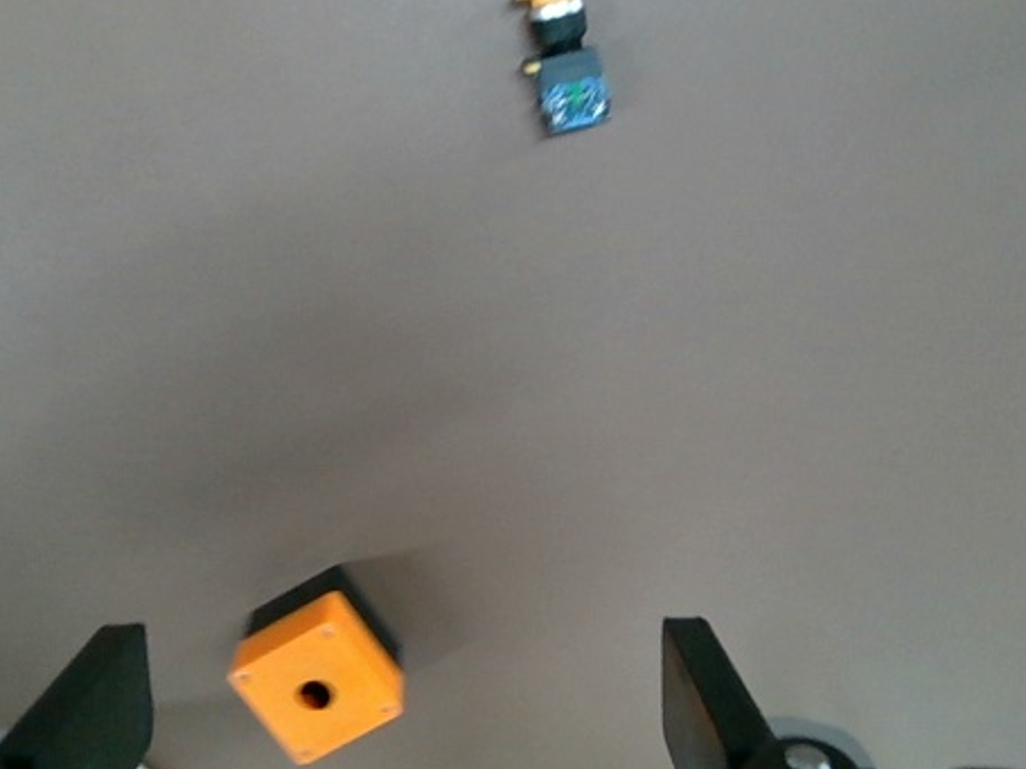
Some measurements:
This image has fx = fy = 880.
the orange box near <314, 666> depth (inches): 20
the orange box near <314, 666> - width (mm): 94
